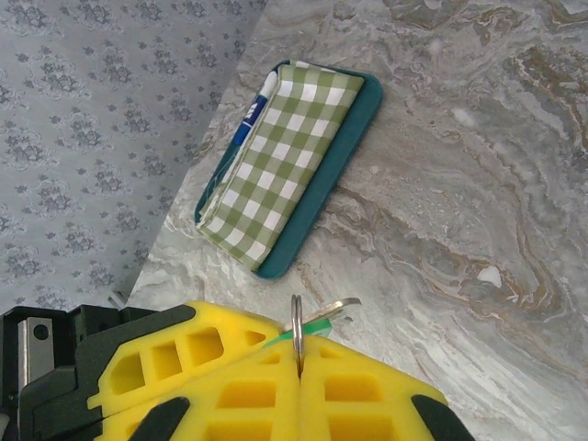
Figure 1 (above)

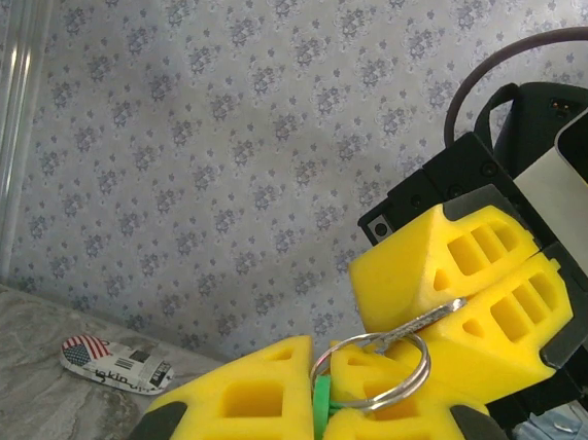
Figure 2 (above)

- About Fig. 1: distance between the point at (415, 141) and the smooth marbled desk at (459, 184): 7.8 cm
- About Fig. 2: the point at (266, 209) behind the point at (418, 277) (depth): 63.9 cm
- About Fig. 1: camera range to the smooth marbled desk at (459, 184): 38.2 cm
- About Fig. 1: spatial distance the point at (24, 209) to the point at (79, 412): 56.6 cm
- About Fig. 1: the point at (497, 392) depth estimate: 31.4 cm
